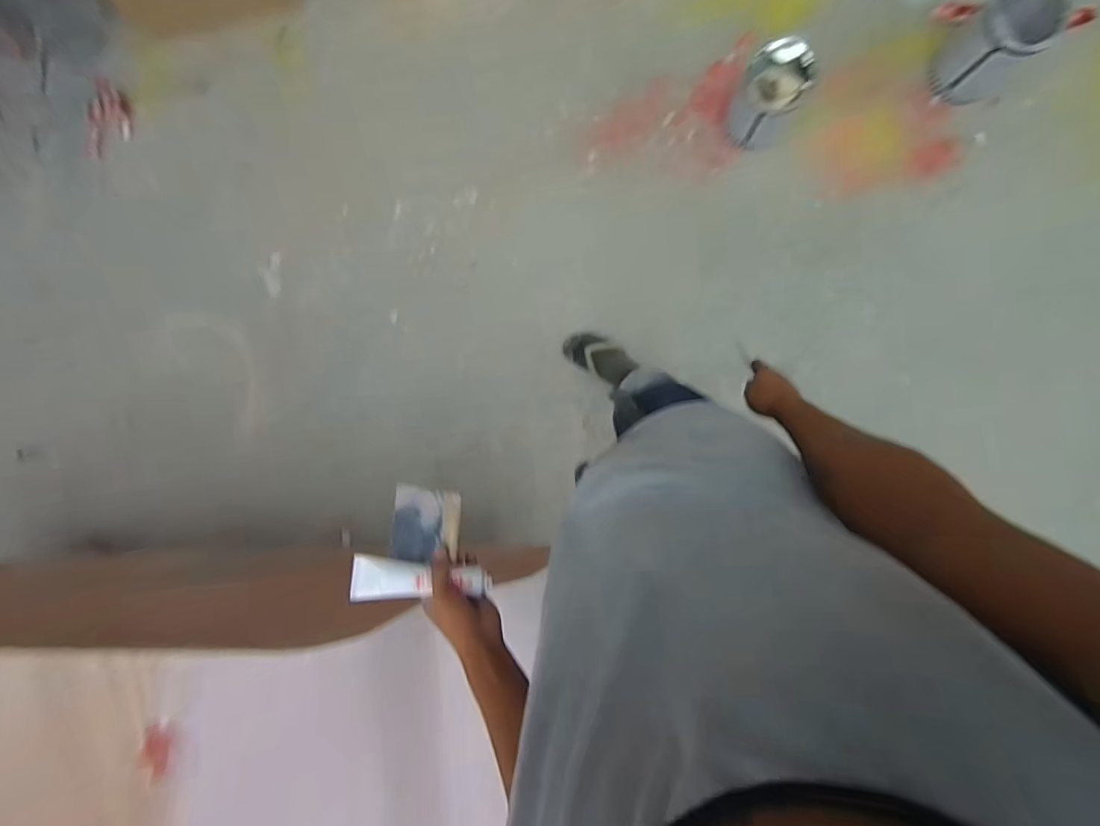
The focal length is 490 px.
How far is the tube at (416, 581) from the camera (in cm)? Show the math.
Opposite edges: (350, 577), (488, 591)
Actual span ≈ 17.6 cm
Apparent span = √((488 - 350)² + (591 - 577)²) = 139 px
Distance from the camera = focal length × actual span / apparent span = 490 × 17.6 / 139 = 62.0 cm
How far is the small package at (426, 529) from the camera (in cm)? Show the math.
Opposite edges: (425, 488), (426, 564)
Actual span ≈ 10.0 cm
Apparent span = √((426 - 425)² + (564 - 488)²) = 76 px
Distance from the camera = focal length × actual span / apparent span = 490 × 10.0 / 76 = 64.5 cm
